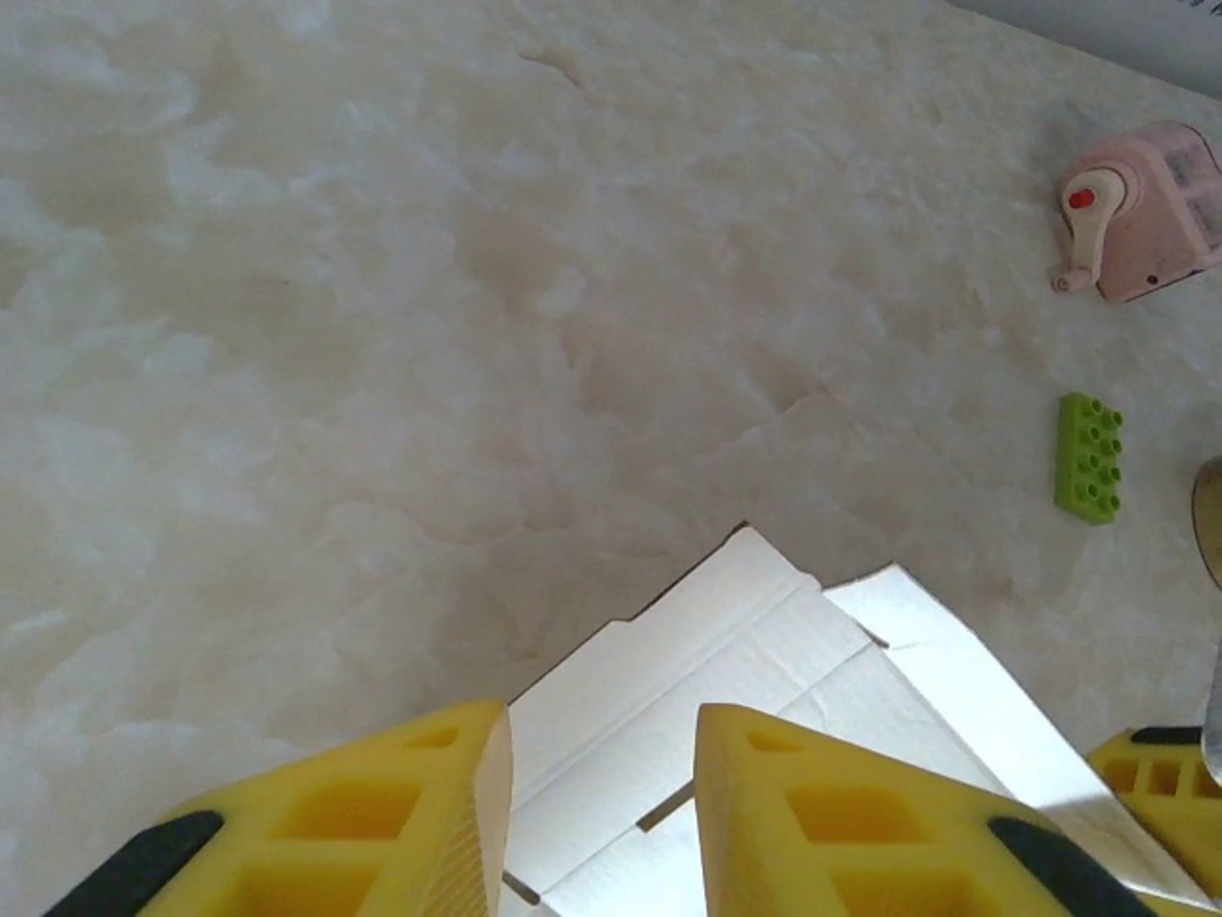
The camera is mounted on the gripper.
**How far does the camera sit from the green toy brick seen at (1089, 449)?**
15 inches

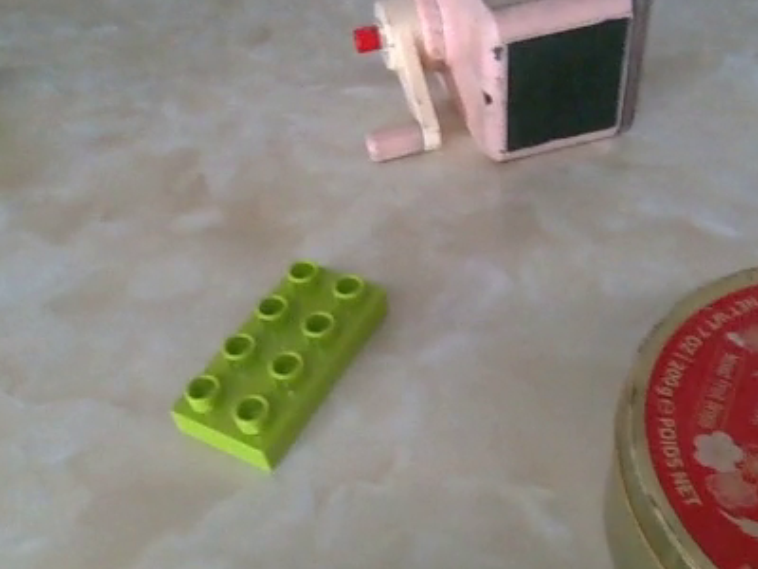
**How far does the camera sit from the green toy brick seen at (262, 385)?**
8 inches

